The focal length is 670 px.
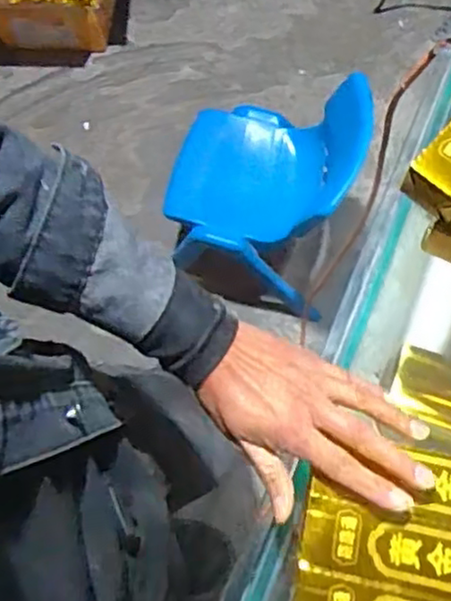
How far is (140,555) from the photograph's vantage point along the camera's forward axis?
488mm

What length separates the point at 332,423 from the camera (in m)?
0.457

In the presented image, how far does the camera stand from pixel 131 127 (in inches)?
60.45

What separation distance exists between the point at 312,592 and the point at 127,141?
4.048 feet

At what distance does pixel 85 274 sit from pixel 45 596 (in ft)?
0.576

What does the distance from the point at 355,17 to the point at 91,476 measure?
1.448 m

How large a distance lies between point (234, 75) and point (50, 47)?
1.519 ft

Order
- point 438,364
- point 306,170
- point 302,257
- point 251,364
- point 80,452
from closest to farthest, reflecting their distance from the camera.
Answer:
1. point 80,452
2. point 251,364
3. point 438,364
4. point 306,170
5. point 302,257

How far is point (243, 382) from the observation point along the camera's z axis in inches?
18.29

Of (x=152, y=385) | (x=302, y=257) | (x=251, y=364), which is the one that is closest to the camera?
(x=251, y=364)

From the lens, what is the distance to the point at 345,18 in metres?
1.574

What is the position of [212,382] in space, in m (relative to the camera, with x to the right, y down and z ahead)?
(-0.008, 0.052, 0.467)

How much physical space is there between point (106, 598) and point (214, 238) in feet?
2.803

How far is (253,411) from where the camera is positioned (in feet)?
1.513

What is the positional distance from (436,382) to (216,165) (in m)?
0.721

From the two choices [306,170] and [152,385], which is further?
[306,170]

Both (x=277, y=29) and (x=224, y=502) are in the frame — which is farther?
(x=277, y=29)

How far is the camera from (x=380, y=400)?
0.460 meters

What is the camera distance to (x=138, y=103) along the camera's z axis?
156.4 cm

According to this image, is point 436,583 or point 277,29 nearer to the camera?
point 436,583

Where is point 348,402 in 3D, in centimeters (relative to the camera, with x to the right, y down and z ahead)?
(8.2, 6.5, 46.2)

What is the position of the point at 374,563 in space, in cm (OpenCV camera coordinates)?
(9.4, 16.0, 45.0)

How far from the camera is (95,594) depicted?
419 mm
